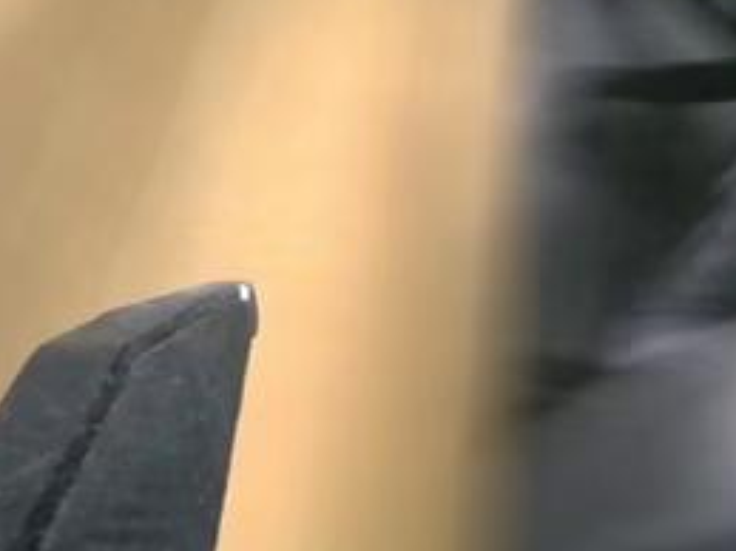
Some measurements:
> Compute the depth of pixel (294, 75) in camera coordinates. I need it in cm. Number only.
36.3
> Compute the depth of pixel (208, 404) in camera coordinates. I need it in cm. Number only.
9.1
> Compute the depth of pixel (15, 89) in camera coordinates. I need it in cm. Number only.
32.8
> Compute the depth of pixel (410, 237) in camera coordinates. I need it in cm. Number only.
33.5
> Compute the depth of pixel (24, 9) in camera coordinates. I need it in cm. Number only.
34.8
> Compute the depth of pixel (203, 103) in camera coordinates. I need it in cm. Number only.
34.5
